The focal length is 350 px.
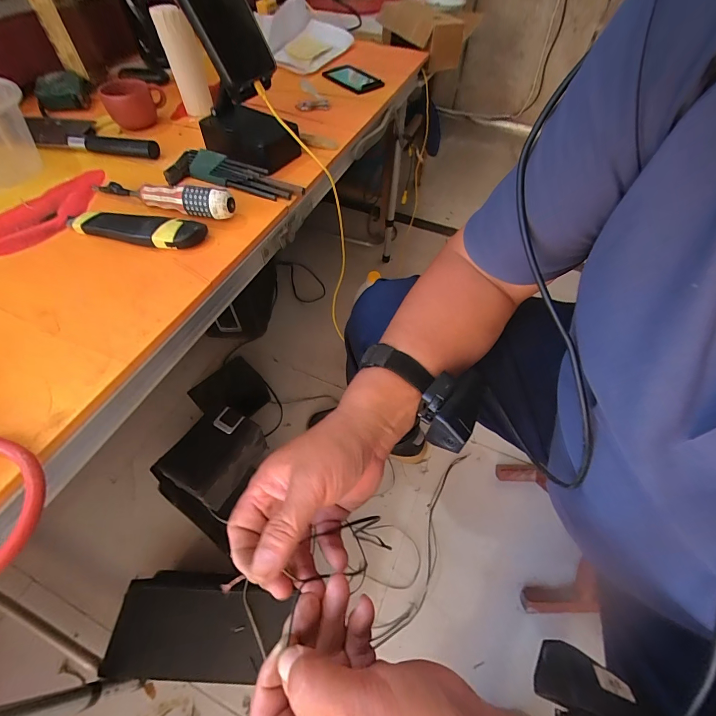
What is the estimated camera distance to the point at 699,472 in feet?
0.59

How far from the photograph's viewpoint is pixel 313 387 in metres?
0.93

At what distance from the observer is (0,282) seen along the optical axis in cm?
33.9

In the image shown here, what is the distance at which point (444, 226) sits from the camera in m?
1.25

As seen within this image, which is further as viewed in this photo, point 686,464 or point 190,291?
point 190,291

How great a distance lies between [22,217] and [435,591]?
0.83 m

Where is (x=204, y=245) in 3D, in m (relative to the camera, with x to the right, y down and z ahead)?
(-0.165, -0.120, 0.376)

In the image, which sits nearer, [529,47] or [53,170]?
[53,170]

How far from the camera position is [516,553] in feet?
2.27

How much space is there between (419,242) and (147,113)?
845mm

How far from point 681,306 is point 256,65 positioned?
1.901 feet

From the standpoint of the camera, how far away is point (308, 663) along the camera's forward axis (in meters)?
0.18

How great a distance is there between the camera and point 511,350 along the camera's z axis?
14.50 inches

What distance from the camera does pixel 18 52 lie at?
51.4 centimetres

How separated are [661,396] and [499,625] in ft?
2.11

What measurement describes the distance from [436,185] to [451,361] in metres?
1.25

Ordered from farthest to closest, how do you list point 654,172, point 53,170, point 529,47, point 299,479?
1. point 529,47
2. point 53,170
3. point 299,479
4. point 654,172

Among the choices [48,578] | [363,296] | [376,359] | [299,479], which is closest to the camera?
[299,479]

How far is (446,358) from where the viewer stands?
12.05 inches

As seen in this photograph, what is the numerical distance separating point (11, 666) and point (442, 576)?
72.2 cm

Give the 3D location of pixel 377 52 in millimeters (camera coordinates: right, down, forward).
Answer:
(39, -626, 718)

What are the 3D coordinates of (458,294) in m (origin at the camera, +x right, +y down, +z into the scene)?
(0.089, -0.056, 0.310)

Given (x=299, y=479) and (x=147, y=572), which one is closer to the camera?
(x=299, y=479)
